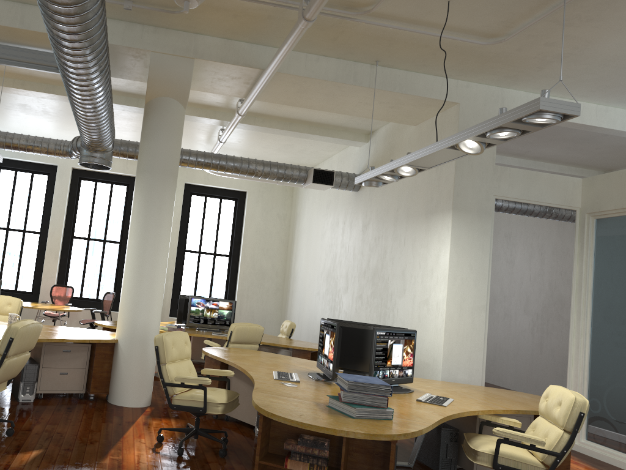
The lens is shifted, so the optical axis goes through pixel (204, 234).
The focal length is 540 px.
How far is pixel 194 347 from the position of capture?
10.4 meters

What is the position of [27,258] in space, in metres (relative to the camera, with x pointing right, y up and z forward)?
(-6.05, -0.80, 18.49)

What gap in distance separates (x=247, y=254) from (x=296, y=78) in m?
7.13

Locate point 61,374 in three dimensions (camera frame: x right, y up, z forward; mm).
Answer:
(-1660, -1618, 6281)

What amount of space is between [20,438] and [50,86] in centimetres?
593

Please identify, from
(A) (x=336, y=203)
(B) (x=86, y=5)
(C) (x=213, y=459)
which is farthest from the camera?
(A) (x=336, y=203)

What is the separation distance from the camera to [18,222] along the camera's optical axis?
723 inches

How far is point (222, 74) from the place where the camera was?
681cm

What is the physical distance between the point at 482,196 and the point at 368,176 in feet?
5.89

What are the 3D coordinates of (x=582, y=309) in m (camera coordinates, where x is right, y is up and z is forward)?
(4.74, -0.94, 6.80)

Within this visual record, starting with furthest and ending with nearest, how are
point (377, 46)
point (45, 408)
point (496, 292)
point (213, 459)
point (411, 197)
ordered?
1. point (496, 292)
2. point (411, 197)
3. point (377, 46)
4. point (45, 408)
5. point (213, 459)

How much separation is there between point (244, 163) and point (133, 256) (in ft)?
11.7

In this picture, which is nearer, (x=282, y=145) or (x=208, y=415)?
(x=208, y=415)

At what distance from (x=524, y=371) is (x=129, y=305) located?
31.0 feet

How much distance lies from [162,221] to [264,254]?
285 inches

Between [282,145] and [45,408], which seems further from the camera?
[282,145]

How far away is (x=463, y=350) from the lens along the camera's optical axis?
21.7 ft

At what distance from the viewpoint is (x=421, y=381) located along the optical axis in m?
5.75

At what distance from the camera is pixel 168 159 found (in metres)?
6.59

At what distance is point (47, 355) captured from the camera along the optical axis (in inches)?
244

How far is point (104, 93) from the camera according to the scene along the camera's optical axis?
233 inches

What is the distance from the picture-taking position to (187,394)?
4.84m

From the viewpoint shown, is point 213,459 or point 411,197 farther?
point 411,197
